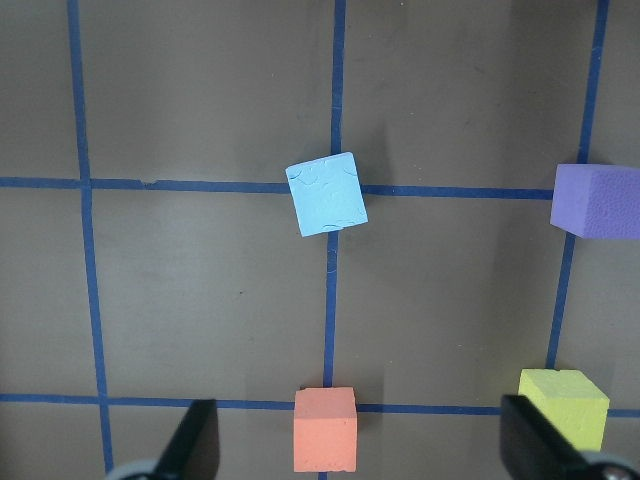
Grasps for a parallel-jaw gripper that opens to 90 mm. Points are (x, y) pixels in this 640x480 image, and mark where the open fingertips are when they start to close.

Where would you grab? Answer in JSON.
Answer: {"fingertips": [[284, 201], [369, 181]]}

